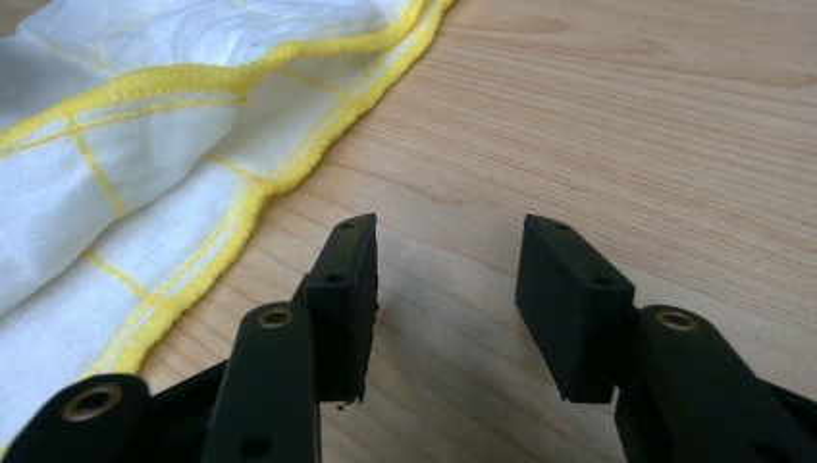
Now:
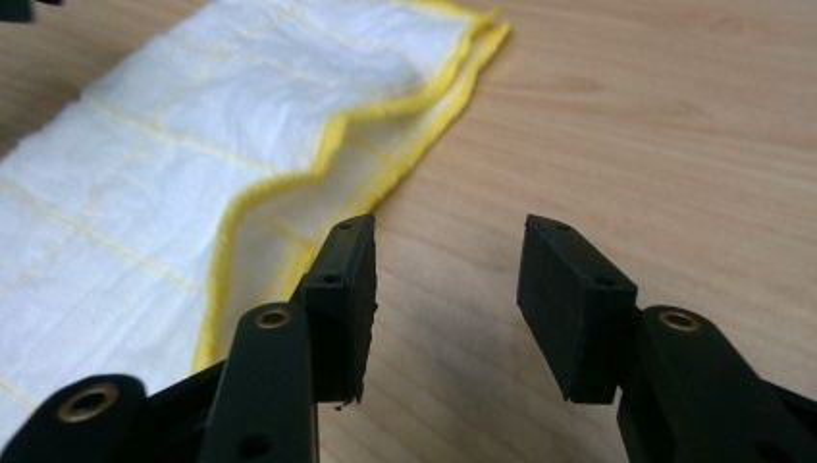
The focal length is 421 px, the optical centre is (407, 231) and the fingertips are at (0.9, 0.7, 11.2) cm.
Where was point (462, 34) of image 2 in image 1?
out of view
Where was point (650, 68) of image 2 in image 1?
[617, 8]
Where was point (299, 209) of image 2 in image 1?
[252, 144]
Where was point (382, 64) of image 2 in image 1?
[342, 2]
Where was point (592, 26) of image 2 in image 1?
out of view
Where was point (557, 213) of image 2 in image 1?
[519, 148]
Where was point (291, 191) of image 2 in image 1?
[242, 124]
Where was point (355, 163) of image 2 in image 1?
[312, 101]
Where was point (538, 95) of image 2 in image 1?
[504, 35]
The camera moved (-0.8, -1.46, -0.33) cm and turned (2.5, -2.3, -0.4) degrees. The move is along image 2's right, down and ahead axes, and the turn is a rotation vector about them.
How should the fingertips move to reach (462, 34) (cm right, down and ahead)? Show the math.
Same point in image 1: out of view, so can't triangulate
Depth ≈ 18.6 cm
Right of the camera = (x − centre x) × depth ÷ focal length = (462 − 407) × 18.6 ÷ 421 = 2.4 cm
Down from the camera = (y − centre y) × depth ÷ focal length = (34 − 231) × 18.6 ÷ 421 = -8.7 cm
Offset = (right, down, depth) − fingertips = (2.4, -8.7, 18.6) − (0.9, 0.7, 11.2) = (1.5, -9.4, 7.4) cm
Between the fingers? no
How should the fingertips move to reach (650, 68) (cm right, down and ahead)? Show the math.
Same point in image 1: (617, 8)
Lens distortion: small
With the camera's turn undone = (617, 8) rotated by (-2.5, 2.3, 0.4) degrees = (635, 28)
Disparity in y = 28 − 68 = -40 px
Pixels from centre = 28 − 231 = -203 px
Depth = (focal length × move down − pixels from centre × move ahead) ÷ disparity = (421 × (-1.46) − (-203) × (-0.33)) ÷ (-40) = (-614.66 − 66.99) ÷ (-40) = -681.65 ÷ (-40) = 17.0 cm
Right of the camera ≈ 9.9 cm
Down from the camera ≈ -6.7 cm
Offset = (right, down, depth) − fingertips = (9.9, -6.7, 17.0) − (0.9, 0.7, 11.2) = (9.0, -7.4, 5.8) cm
Between the fingers? no
